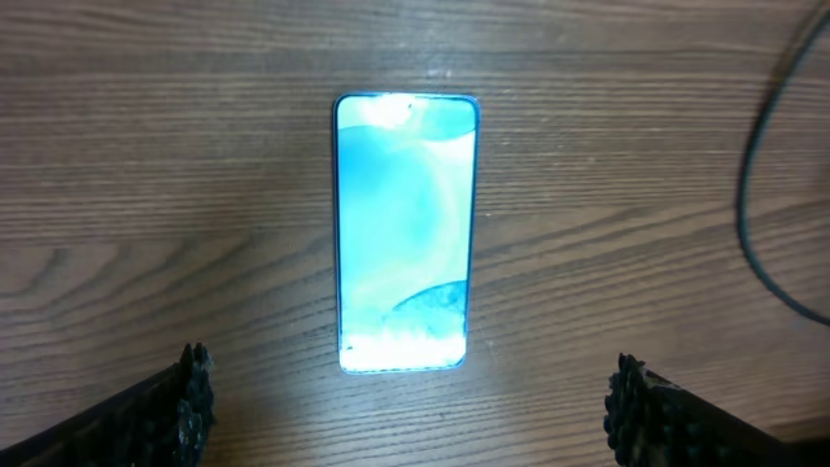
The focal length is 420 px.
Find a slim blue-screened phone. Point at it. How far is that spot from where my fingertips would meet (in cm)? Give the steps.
Where the fingertips would meet: at (411, 383), depth ≈ 9.5 cm
Slim blue-screened phone: at (405, 134), depth ≈ 21.9 cm
Ahead = object depth - fingertip depth = 21.9 - 9.5 = 12.4 cm
Right of the fingertips ≈ -0.5 cm
Down from the fingertips ≈ -8.5 cm
Distance = sqrt(ahead^2 + right^2 + down^2) = sqrt(12.4^2 + (-0.5)^2 + (-8.5)^2) = 15.0 cm
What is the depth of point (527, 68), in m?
0.228
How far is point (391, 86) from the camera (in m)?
0.219
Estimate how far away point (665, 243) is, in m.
0.270
